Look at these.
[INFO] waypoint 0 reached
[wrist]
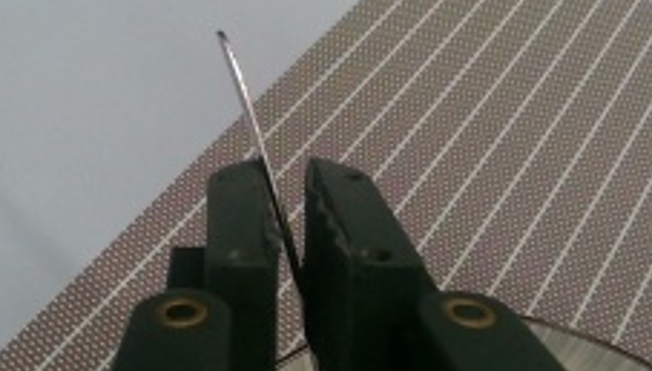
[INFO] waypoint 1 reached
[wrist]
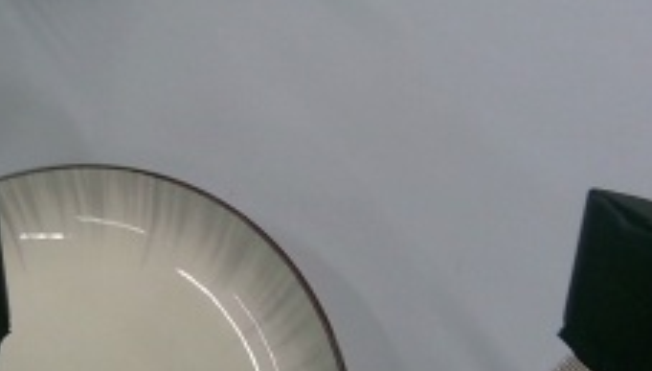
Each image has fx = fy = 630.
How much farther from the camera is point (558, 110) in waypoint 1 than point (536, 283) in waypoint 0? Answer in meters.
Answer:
0.08 metres
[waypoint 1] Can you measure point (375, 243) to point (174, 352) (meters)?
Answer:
around 0.09 metres
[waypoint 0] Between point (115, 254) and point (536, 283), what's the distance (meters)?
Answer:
around 0.13 metres
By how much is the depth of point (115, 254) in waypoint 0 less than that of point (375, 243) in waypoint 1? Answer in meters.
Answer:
0.07 metres
